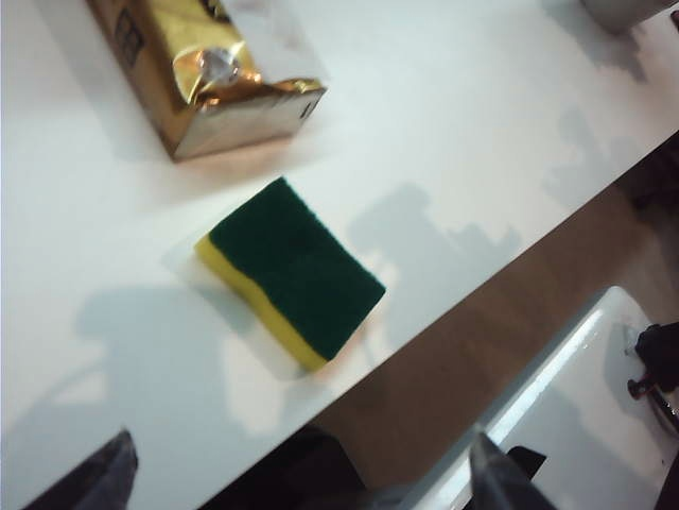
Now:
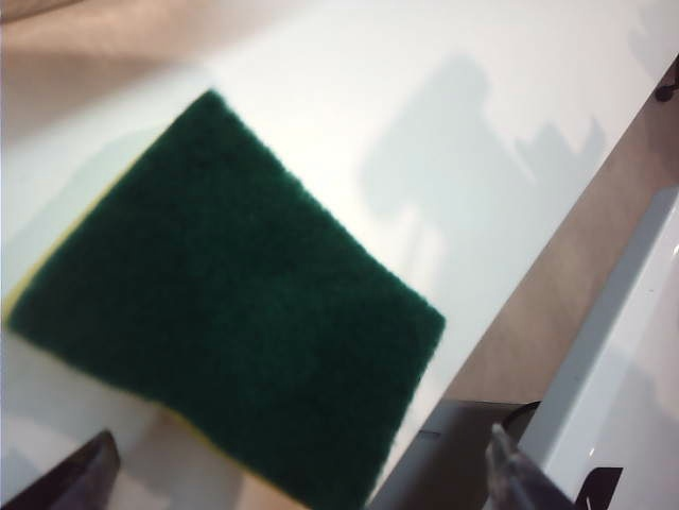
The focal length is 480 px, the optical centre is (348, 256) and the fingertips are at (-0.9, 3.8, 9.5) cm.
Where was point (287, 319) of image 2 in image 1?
[307, 269]
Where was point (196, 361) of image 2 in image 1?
[268, 269]
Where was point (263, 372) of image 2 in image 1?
[294, 284]
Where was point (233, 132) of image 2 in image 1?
[289, 191]
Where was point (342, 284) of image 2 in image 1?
[333, 261]
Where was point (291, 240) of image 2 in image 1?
[310, 238]
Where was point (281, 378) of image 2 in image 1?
[301, 289]
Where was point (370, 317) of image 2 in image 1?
[345, 275]
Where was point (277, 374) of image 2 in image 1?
[300, 287]
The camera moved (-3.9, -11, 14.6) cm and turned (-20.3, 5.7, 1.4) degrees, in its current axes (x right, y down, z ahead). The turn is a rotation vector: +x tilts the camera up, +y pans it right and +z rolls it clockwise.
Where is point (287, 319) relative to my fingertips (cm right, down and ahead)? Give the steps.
Match in image 1: (307, 269)
Lens distortion: small
With the camera's turn undone = (307, 269) rotated by (20.3, -5.7, -1.4) degrees = (252, 94)
Parallax in y = 94 - 319 = -225 px
Pixels from centre = 94 - 256 = -162 px
Depth = (focal length * move down - pixels from centre * move ahead) / parallax = (480 * (-11) - (-162) * 14.6) / (-225) = (-5280 - (-2365.2)) / (-225) = -2914.8 / (-225) = 13.0 cm
Right of the camera = (x - centre x) * depth / focal length = (287 - 348) * 13.0 / 480 = -1.7 cm
Down from the camera = (y - centre y) * depth / focal length = (319 - 256) * 13.0 / 480 = 1.7 cm
Offset = (right, down, depth) - fingertips = (-1.7, 1.7, 13.0) - (-0.9, 3.8, 9.5) = (-0.8, -2.1, 3.5) cm
Would the fingertips close on that exact spot? no
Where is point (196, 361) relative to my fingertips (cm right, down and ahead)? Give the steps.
Match in image 1: (268, 269)
Lens distortion: small
With the camera's turn undone = (268, 269) rotated by (20.3, -5.7, -1.4) degrees = (210, 94)
Parallax in y = 94 - 361 = -267 px
Pixels from centre = 94 - 256 = -162 px
Depth = (focal length * move down - pixels from centre * move ahead) / parallax = (480 * (-11) - (-162) * 14.6) / (-267) = (-5280 - (-2365.2)) / (-267) = -2914.8 / (-267) = 10.9 cm
Right of the camera = (x - centre x) * depth / focal length = (196 - 348) * 10.9 / 480 = -3.5 cm
Down from the camera = (y - centre y) * depth / focal length = (361 - 256) * 10.9 / 480 = 2.4 cm
Offset = (right, down, depth) - fingertips = (-3.5, 2.4, 10.9) - (-0.9, 3.8, 9.5) = (-2.6, -1.4, 1.4) cm
Would the fingertips close on that exact spot? no
